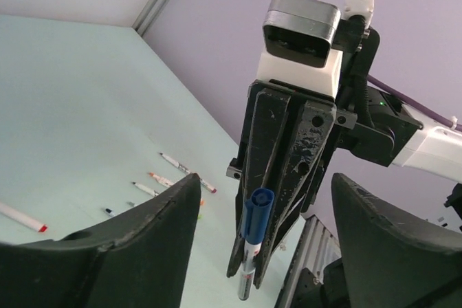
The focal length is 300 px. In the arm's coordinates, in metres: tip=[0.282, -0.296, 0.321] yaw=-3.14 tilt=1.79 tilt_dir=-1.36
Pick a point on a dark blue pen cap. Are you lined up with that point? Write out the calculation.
Dark blue pen cap: at (259, 204)
Where the gripper would land if it went straight down: (256, 187)
Error right in the picture ~ 0.004 m
Error up in the picture ~ -0.008 m
Picture right, in the arm's axes = (cos(yaw), sin(yaw)) = (cos(-3.14), sin(-3.14)) = (-1.000, -0.002)
Picture up, in the arm's axes = (-sin(yaw), cos(yaw)) = (0.002, -1.000)
Move = error right * picture right + error up * picture up = 0.004 * (-1.000, -0.002) + (-0.008) * (0.002, -1.000) = (-0.004, 0.008) m
New position = tip + move = (0.282, -0.296) + (-0.004, 0.008) = (0.278, -0.288) m
Distance to move = sqrt((-0.004)**2 + 0.008**2) = 0.009 m
Lined up (within 0.02 m)? 0.009 < 0.02, so yes
